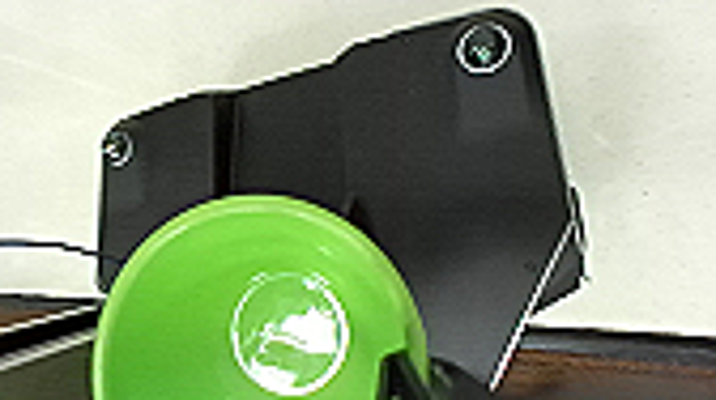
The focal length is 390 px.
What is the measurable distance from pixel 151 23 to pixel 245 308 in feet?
3.360

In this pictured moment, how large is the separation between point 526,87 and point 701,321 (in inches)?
18.93

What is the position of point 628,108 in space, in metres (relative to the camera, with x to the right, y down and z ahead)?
(0.430, -0.146, 0.609)

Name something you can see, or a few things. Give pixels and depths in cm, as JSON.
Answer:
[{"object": "bright green bowl", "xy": [262, 308], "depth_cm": 17.9}]

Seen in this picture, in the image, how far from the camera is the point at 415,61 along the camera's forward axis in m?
0.434

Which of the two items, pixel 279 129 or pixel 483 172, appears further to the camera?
pixel 279 129

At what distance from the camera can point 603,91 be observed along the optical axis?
620mm

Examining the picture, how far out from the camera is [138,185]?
0.578 metres

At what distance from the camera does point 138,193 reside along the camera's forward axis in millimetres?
576

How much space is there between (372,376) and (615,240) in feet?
1.963

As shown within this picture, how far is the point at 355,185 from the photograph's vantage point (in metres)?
0.437

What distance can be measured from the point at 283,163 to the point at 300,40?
414mm

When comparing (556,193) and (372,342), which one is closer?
(372,342)

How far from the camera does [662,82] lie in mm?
596

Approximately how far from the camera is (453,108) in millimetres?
414

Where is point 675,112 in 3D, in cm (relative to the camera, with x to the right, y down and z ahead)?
(48.8, -13.5, 58.9)

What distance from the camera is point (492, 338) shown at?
36.7 cm
